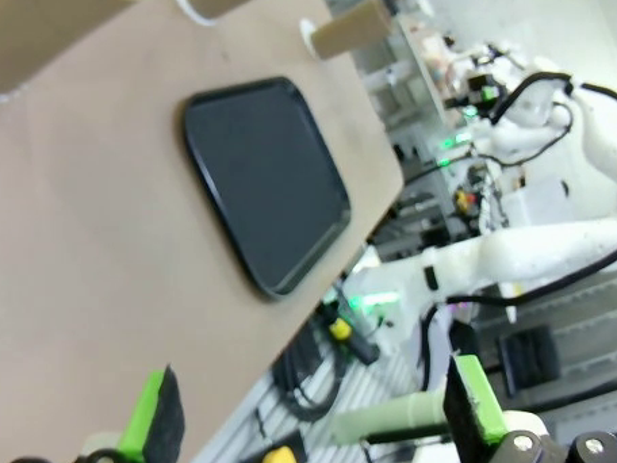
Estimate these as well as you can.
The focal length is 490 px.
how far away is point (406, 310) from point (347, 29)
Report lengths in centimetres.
~61.2 centimetres
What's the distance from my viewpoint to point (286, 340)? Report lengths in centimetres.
~57.7 centimetres
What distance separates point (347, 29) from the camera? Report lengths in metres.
~0.899 metres
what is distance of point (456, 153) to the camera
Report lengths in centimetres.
~257.1 centimetres
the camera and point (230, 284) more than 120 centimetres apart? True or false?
false
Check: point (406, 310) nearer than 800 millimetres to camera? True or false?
false
